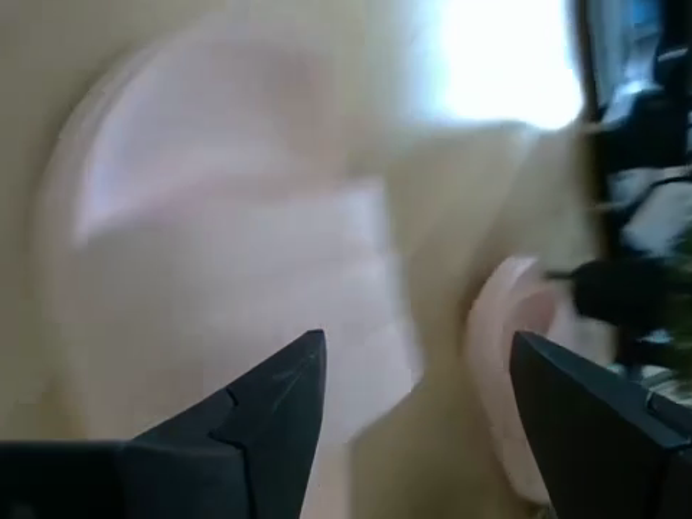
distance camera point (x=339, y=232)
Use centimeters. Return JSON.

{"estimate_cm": 21.0}

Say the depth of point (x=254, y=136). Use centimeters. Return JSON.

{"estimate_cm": 17.1}

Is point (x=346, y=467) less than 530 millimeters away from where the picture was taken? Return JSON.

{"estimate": true}

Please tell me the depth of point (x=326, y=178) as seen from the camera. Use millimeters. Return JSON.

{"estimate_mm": 200}

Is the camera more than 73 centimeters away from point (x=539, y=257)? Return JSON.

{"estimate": false}

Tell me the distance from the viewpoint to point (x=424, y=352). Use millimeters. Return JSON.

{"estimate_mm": 278}

